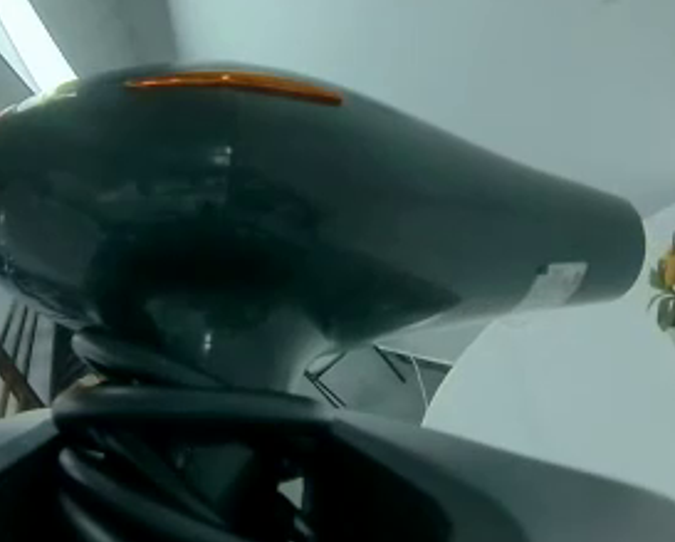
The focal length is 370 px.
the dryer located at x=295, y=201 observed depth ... 0.081 m
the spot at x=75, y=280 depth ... 0.070 m
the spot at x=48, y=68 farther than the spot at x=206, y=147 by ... 0.859 m
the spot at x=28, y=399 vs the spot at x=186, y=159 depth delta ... 2.435 m
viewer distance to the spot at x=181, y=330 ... 0.083 m
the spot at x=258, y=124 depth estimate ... 0.077 m
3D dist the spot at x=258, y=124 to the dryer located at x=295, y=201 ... 0.019 m
